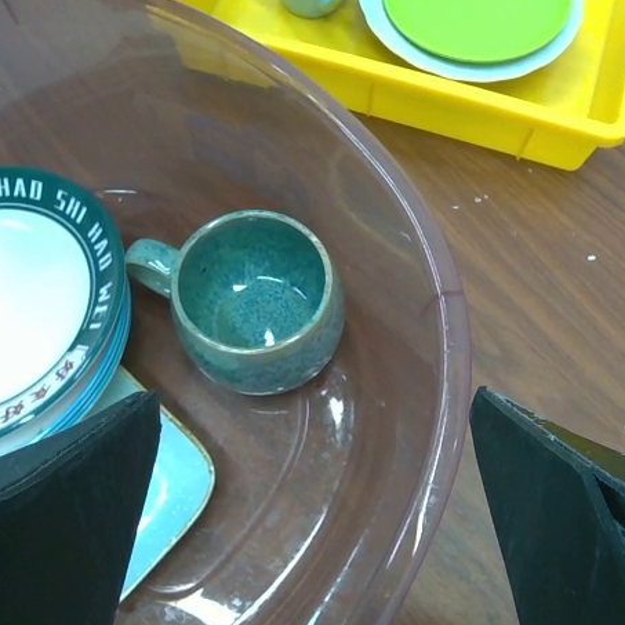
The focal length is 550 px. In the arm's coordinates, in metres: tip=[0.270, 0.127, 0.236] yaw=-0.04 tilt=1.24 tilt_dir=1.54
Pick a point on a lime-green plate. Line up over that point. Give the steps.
Lime-green plate: pixel (480, 31)
Going straight down, the gripper lands at: (320, 483)
Error right in the picture ~ 0.126 m
Error up in the picture ~ 0.342 m
Picture right, in the arm's axes = (cos(yaw), sin(yaw)) = (cos(-0.04), sin(-0.04)) = (0.999, -0.040)
Picture up, in the arm's axes = (-sin(yaw), cos(yaw)) = (0.040, 0.999)
Move = error right * picture right + error up * picture up = 0.126 * (0.999, -0.040) + 0.342 * (0.040, 0.999) = (0.140, 0.337) m
Target = tip + move = (0.270, 0.127) + (0.140, 0.337) = (0.410, 0.464) m
Distance to move = sqrt(0.140**2 + 0.337**2) = 0.365 m
Already lined up (within 0.02 m)? 0.365 >= 0.02, so no
